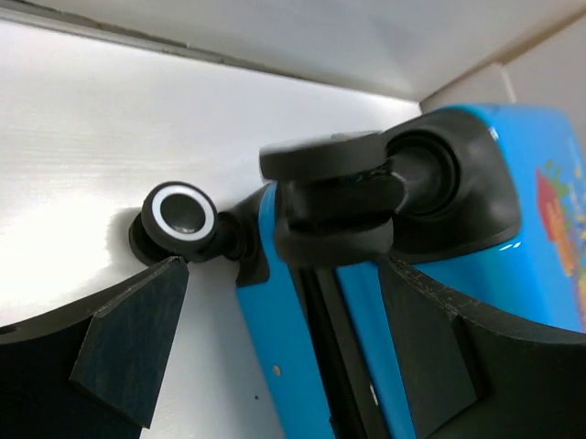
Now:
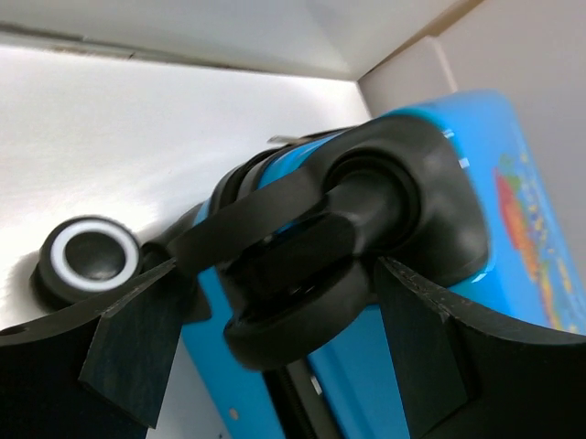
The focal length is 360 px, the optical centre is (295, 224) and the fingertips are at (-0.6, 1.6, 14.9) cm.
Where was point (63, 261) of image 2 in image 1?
[160, 214]
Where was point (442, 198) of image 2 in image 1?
[480, 179]
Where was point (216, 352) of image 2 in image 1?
[267, 310]
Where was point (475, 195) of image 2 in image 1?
[511, 182]
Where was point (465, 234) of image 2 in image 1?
[497, 212]
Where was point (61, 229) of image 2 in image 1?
[159, 189]
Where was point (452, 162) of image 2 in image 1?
[493, 152]
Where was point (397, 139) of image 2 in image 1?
[449, 127]
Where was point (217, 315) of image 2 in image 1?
[273, 276]
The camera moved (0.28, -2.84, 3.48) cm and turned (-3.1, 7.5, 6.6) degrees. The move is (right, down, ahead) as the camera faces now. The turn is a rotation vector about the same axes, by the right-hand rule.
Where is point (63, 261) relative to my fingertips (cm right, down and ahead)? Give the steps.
Match in image 1: (160, 214)
Lens distortion: small
With the camera's turn undone = (160, 214) rotated by (3.1, -7.5, -6.6) degrees = (101, 213)
Shift in y = 213 - 261 = -48 px
Pixels from centre = 213 - 224 = -11 px
Depth = (focal length * move down - pixels from centre * move ahead) / shift = (360 * (-2.84) - (-11) * 3.48) / (-48) = (-1022.4 - (-38.28)) / (-48) = -984.12 / (-48) = 20.5 cm
Right of the camera ≈ -13.4 cm
Down from the camera ≈ 2.1 cm
From the fingertips = (right, down, depth) - fingertips = (-13.4, 2.1, 20.5) - (-0.6, 1.6, 14.9) = (-12.8, 0.5, 5.6) cm
Between the fingers? no
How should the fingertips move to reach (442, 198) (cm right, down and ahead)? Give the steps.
Match in image 1: (480, 179)
Lens distortion: small
With the camera's turn undone = (480, 179) rotated by (3.1, -7.5, -6.6) degrees = (418, 145)
Shift in y = 145 - 198 = -53 px
Pixels from centre = 145 - 224 = -79 px
Depth = (focal length * move down - pixels from centre * move ahead) / shift = (360 * (-2.84) - (-79) * 3.48) / (-53) = (-1022.4 - (-274.92)) / (-53) = -747.48 / (-53) = 14.1 cm
Right of the camera = (x - centre x) * depth / focal length = (442 - 295) * 14.1 / 360 = 5.8 cm
Down from the camera = (y - centre y) * depth / focal length = (198 - 224) * 14.1 / 360 = -1.0 cm
From the fingertips = (right, down, depth) - fingertips = (5.8, -1.0, 14.1) - (-0.6, 1.6, 14.9) = (6.4, -2.6, -0.8) cm
Between the fingers? no
